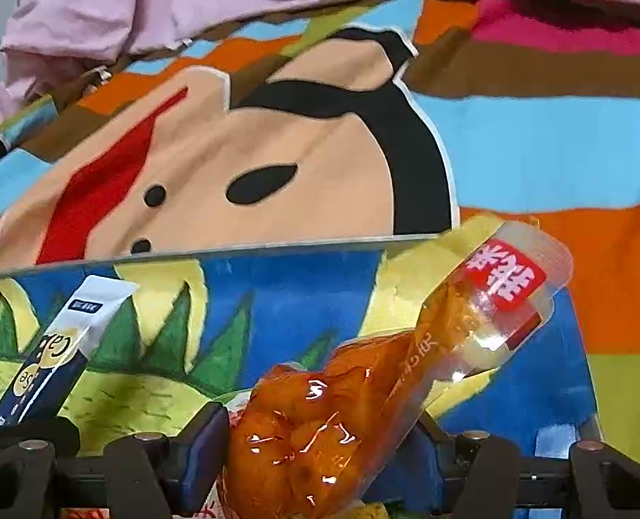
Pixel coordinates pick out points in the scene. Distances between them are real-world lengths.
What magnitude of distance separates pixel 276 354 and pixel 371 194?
0.353 feet

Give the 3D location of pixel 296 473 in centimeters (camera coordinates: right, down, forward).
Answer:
(-0.5, 4.9, 11.5)

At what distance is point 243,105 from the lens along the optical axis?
0.347 meters

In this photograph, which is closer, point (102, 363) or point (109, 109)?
point (102, 363)

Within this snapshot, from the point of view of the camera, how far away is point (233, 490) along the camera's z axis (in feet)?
0.388

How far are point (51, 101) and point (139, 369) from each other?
41.8cm

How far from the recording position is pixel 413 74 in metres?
0.340

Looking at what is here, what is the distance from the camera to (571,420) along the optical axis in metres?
0.182

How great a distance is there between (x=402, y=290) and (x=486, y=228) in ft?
0.176

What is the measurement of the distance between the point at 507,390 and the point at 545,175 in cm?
13.2

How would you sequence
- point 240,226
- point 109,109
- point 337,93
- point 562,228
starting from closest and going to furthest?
point 562,228
point 240,226
point 337,93
point 109,109

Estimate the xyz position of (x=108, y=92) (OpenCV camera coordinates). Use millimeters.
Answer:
(-204, -165, 466)

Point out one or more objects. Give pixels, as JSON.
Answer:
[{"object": "orange clear snack packet", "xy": [343, 422]}]

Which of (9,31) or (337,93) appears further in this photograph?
(9,31)

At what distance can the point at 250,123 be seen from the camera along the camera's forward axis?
1.115 feet

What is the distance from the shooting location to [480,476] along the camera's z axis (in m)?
0.077

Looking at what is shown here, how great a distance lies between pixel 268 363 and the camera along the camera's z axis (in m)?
0.260

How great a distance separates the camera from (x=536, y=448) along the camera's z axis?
0.187 meters
